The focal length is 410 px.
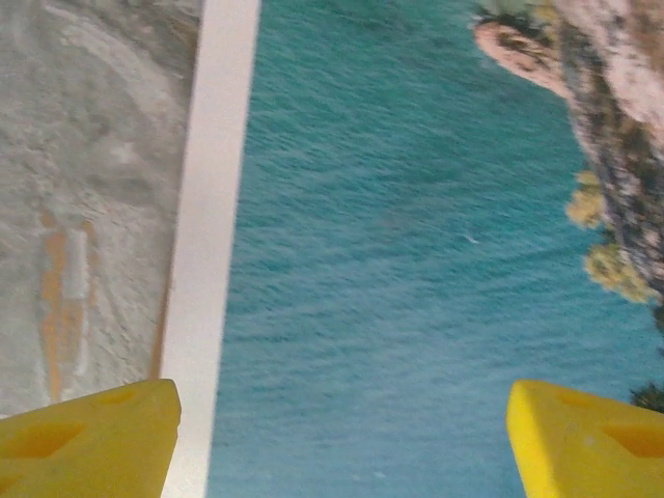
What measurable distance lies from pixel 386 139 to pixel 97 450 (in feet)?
0.38

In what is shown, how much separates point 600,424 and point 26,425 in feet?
0.32

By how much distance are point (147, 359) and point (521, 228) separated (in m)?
0.14

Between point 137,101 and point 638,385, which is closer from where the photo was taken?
point 137,101

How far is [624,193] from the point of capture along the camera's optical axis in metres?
0.17

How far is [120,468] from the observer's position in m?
0.07

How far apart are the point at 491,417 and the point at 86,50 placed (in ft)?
0.59

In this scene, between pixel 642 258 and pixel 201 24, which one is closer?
pixel 201 24

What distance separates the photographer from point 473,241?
149 mm

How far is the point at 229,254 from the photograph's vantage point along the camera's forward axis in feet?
0.41

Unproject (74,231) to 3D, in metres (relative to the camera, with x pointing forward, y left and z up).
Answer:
(0.113, 0.073, 0.005)

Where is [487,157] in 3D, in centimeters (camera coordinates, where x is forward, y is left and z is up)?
(15.1, -5.6, 3.4)

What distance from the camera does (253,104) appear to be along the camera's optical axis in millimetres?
127

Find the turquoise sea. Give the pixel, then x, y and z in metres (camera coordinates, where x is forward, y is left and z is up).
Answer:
(415,208), at (0.143, -0.027, 0.015)

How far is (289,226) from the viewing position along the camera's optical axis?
0.13 meters

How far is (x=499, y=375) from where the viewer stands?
0.15 metres

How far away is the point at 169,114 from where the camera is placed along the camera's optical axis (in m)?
0.12

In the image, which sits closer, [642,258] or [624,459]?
[624,459]
